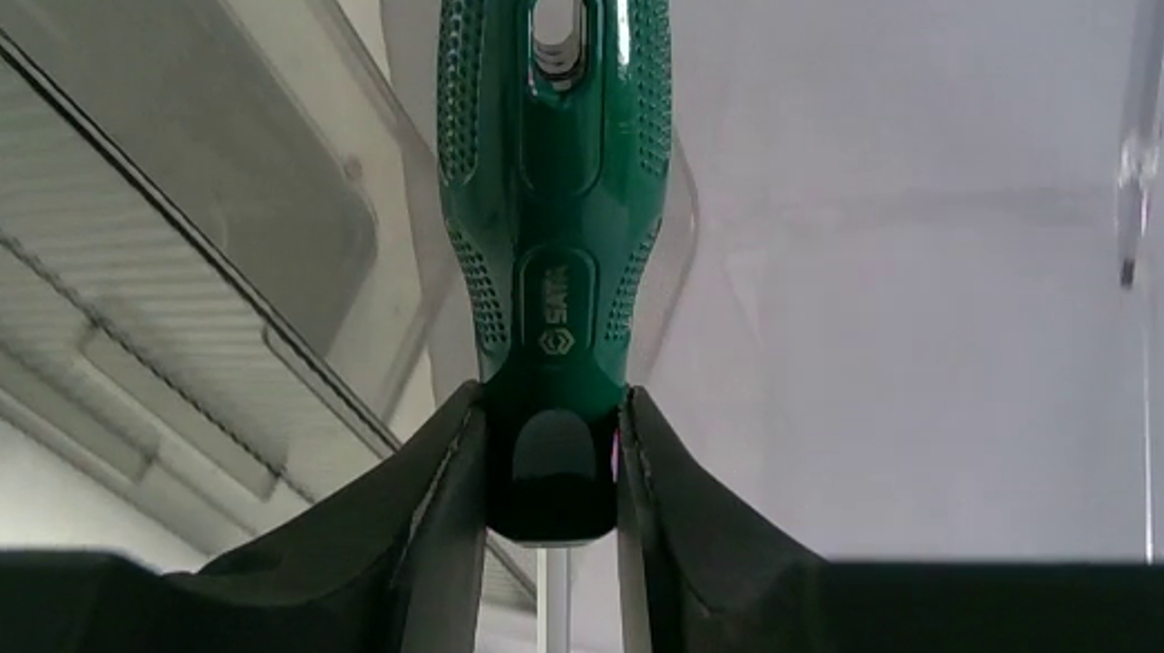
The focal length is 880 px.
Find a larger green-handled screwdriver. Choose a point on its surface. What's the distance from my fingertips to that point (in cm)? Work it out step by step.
Where the fingertips would meet: at (554, 405), depth: about 14.9 cm
Larger green-handled screwdriver: at (554, 132), depth: about 11.3 cm
Forward = object depth - fingertip depth = 11.3 - 14.9 = -3.6 cm
Right of the fingertips: about 0.1 cm
Down from the fingertips: about -3.9 cm
Total distance = sqrt(forward^2 + right^2 + down^2) = sqrt((-3.6)^2 + 0.1^2 + (-3.9)^2) = 5.3 cm
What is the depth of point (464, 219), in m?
0.12
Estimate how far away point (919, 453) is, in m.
0.39
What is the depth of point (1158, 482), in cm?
34.8
